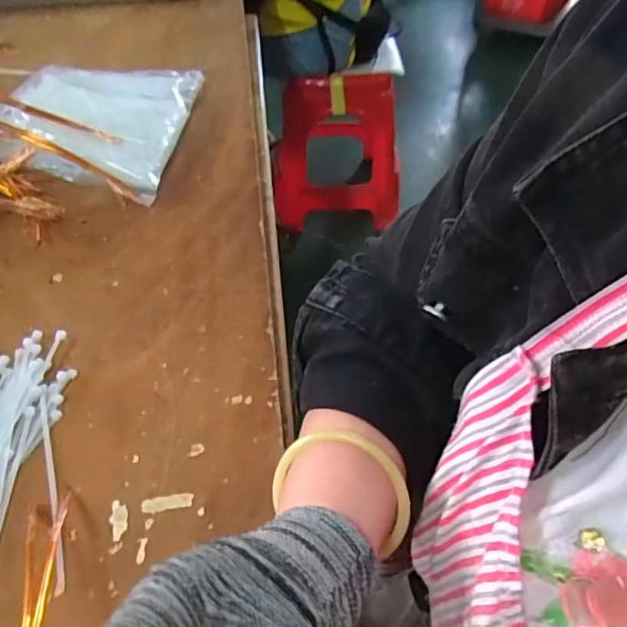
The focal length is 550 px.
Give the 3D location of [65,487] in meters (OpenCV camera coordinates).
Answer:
(-0.164, 0.114, 0.380)

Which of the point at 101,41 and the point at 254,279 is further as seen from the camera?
the point at 101,41

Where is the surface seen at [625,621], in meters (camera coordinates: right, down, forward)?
(0.106, 0.104, 0.191)

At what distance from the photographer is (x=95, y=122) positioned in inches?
22.97

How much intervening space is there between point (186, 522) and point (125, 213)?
1.061ft

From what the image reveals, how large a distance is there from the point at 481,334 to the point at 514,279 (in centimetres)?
4.2

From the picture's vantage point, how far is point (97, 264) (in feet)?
1.673

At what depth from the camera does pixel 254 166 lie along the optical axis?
0.622 metres

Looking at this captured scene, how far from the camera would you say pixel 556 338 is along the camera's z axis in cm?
20.8

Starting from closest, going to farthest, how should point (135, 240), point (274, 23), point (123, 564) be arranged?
point (123, 564)
point (135, 240)
point (274, 23)

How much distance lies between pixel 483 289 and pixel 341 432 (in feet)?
0.332

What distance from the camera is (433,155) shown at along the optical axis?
218.1 centimetres

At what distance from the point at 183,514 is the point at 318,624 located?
191mm

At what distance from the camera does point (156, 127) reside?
61.1 centimetres

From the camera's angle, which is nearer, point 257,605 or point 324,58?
point 257,605

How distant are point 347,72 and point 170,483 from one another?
1.289m

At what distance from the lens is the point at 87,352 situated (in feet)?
1.461

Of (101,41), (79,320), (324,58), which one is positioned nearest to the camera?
(79,320)

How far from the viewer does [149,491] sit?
1.239 feet

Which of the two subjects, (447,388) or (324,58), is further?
(324,58)

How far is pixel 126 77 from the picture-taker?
0.664m

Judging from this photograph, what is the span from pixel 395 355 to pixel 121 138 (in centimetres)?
42.4

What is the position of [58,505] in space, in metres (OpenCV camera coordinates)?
(-0.165, 0.123, 0.372)
